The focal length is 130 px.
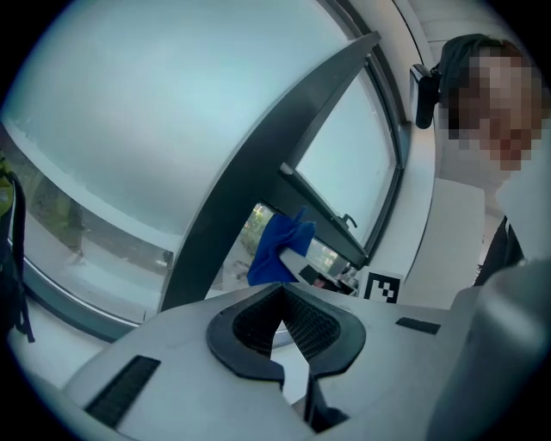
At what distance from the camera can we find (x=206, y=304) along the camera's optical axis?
0.218ft

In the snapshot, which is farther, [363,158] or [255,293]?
[363,158]

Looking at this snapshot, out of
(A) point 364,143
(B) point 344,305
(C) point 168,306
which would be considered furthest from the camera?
(A) point 364,143

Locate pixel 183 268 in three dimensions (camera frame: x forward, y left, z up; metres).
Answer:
(0.195, 0.168, -0.086)

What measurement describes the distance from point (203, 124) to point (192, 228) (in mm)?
206

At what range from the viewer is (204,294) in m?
0.23

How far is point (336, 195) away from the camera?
501mm

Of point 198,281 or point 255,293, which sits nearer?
point 255,293

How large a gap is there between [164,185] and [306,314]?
31.1 cm

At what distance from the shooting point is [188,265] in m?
0.20

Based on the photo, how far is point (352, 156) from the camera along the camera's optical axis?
504 mm

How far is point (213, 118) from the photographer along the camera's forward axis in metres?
0.21

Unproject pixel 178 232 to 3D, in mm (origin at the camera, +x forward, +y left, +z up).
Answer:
(251, 223, -28)

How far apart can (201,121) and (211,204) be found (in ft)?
0.58

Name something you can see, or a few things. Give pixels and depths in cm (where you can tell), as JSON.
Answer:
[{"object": "large pane", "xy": [172, 111]}, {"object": "blue cloth", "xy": [275, 245], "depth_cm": 21.3}]

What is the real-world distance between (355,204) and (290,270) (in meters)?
0.57

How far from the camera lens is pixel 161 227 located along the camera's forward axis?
23.3 centimetres

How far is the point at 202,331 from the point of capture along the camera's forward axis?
0.04 meters
